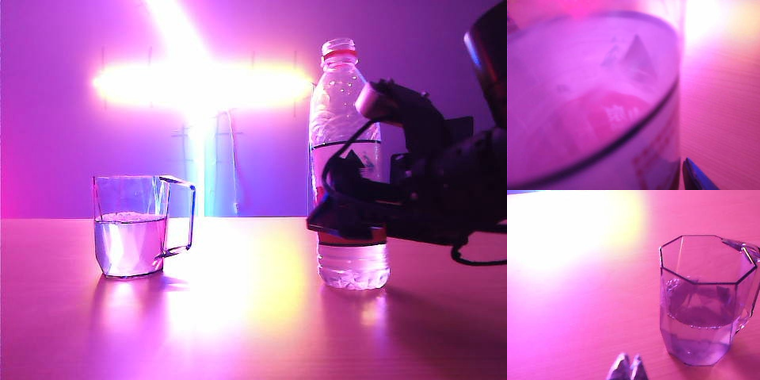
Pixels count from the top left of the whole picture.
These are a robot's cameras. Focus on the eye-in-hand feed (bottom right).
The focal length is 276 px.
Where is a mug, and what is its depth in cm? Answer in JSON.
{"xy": [705, 297], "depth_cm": 20.5}
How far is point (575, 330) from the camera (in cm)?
29.5
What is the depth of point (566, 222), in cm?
52.3
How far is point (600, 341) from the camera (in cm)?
28.4
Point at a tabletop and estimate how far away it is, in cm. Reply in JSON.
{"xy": [550, 261], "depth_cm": 41.1}
